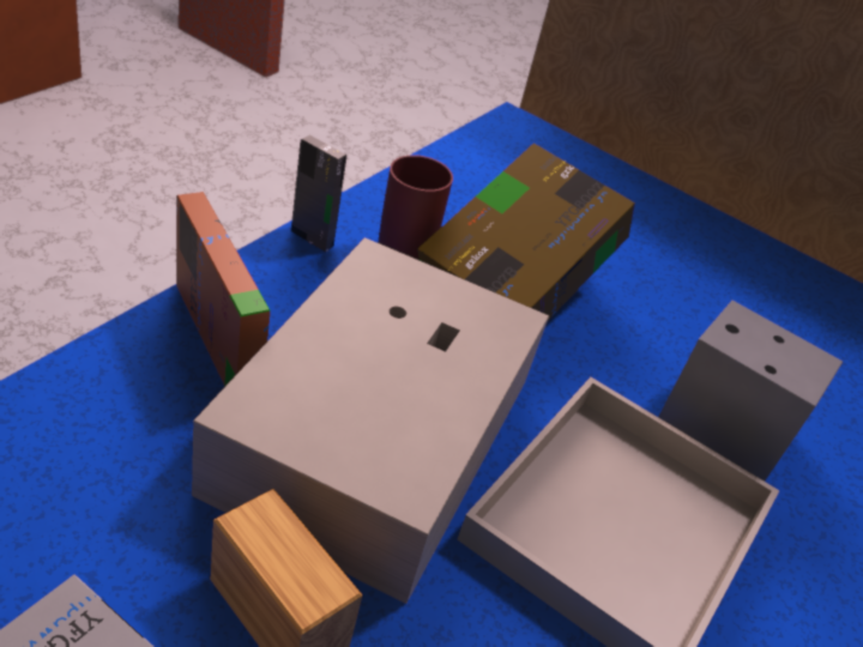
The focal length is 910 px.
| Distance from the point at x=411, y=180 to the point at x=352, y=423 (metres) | 0.261 |
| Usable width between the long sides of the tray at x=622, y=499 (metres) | 0.129 |
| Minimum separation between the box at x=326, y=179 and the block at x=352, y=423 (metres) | 0.064 |
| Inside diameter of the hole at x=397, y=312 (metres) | 0.011 |
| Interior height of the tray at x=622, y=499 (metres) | 0.020 |
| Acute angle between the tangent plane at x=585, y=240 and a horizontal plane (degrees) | 22 |
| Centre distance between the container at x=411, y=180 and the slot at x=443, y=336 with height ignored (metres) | 0.160 |
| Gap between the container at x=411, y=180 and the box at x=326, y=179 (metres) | 0.032 |
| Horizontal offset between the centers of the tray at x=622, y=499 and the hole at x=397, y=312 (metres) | 0.176 |
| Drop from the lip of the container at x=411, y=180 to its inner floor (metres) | 0.072 |
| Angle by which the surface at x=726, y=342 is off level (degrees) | 0 |
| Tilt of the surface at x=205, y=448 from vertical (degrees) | 0 |
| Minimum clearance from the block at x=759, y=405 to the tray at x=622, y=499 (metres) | 0.026 |
